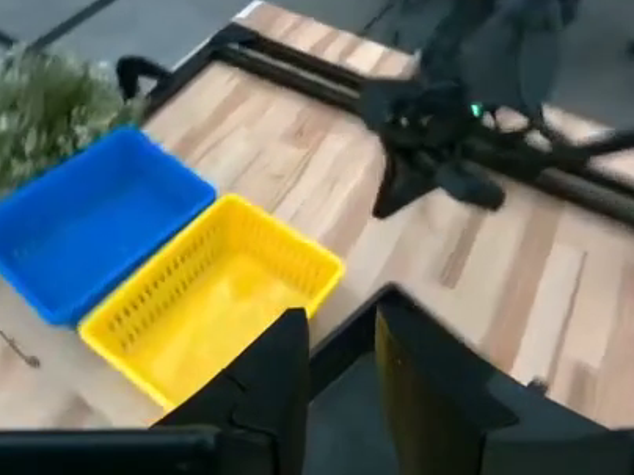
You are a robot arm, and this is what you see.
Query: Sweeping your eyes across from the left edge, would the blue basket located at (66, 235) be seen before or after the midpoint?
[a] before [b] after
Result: a
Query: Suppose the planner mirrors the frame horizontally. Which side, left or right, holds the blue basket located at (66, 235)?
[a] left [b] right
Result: b
